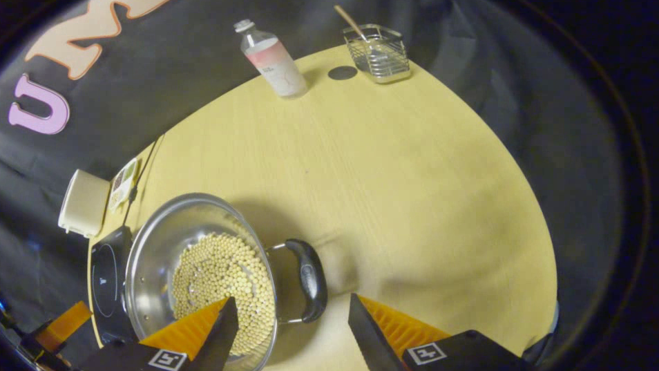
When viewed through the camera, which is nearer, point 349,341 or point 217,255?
point 349,341

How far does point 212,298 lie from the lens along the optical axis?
0.749 feet

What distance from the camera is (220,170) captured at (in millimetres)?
340

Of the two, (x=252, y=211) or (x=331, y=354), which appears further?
(x=252, y=211)

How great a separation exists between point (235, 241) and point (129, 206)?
35.6 centimetres

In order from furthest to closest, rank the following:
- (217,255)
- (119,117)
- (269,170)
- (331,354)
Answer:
(119,117) → (269,170) → (217,255) → (331,354)

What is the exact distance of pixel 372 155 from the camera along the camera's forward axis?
0.28 meters

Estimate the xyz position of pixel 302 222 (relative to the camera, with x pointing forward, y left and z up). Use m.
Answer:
(0.260, 0.031, -0.051)

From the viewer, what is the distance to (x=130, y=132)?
16.25 inches

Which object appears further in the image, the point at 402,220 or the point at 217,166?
the point at 217,166

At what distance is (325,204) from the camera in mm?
263

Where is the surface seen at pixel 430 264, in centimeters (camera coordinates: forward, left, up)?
(20.2, -10.9, -8.8)

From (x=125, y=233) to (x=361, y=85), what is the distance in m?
0.54

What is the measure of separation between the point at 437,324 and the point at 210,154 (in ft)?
1.50

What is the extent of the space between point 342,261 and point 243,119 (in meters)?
0.34

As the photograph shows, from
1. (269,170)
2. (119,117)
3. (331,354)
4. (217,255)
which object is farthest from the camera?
(119,117)

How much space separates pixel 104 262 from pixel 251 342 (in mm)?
413

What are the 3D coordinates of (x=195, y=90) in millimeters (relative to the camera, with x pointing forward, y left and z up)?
(408, 298, 271)

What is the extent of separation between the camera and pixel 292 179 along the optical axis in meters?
0.29

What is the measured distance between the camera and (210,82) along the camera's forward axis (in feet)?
1.34

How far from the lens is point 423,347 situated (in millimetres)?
64

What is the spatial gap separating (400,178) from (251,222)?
0.20m

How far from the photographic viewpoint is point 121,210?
40.3cm
